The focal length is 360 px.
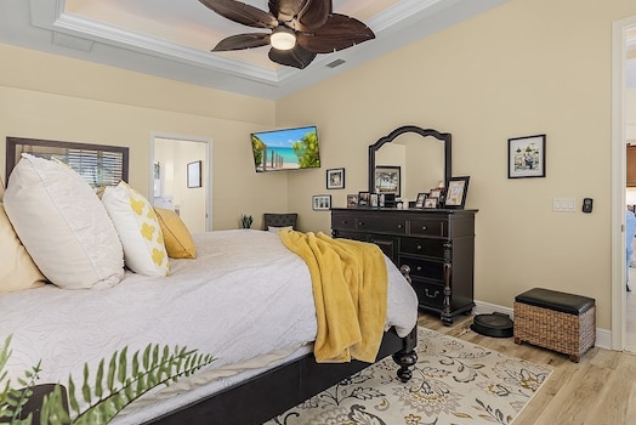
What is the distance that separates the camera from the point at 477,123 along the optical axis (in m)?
3.56

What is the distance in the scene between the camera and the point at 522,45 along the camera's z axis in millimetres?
3228

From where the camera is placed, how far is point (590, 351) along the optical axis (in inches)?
107

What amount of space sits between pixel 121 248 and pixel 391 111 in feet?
11.9

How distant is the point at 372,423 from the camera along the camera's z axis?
74.6 inches

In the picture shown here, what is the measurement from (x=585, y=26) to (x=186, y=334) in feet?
12.0

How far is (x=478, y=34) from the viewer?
3518 mm

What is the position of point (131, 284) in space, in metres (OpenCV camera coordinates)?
(-0.71, 0.27, 1.38)

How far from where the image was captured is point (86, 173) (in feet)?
14.9

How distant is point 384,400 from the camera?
210cm

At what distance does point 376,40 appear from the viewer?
13.4 ft

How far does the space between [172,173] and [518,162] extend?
6423 mm

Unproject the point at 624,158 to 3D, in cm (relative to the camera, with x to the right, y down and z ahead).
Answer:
(232, -41, 268)

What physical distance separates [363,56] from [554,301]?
3442mm

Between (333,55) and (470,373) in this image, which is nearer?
(470,373)

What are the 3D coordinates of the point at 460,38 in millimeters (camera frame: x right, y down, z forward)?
(1484, -1811, 3663)

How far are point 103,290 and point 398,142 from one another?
3621 mm

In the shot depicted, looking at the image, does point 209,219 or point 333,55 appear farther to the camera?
point 209,219

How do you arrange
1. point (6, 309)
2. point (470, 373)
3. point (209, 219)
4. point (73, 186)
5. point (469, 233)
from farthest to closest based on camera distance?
point (209, 219) > point (469, 233) > point (470, 373) > point (73, 186) > point (6, 309)

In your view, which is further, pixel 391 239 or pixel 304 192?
pixel 304 192

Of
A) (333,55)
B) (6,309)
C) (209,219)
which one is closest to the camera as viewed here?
(6,309)

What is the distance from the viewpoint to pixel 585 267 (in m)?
2.92

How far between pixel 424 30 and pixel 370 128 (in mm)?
1275
